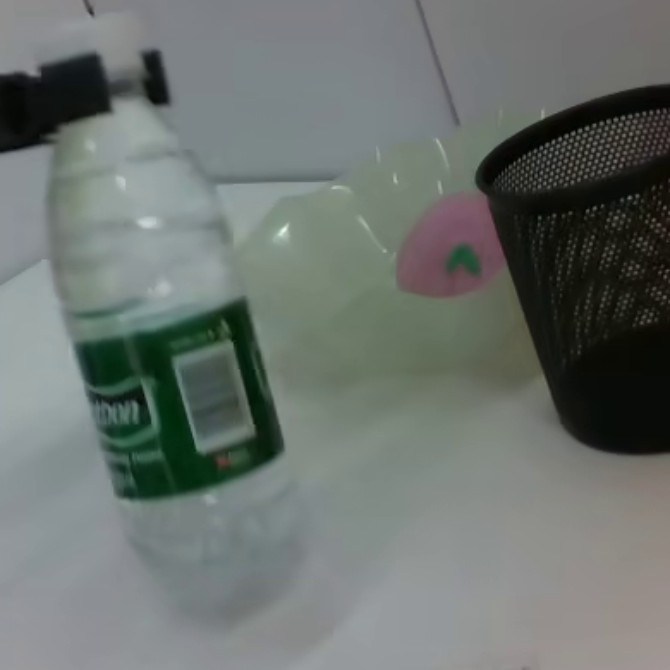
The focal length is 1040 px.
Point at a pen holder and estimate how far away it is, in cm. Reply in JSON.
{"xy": [617, 200], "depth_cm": 32.1}
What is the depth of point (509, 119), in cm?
58.4
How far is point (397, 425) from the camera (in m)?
0.451
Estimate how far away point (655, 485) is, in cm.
35.0
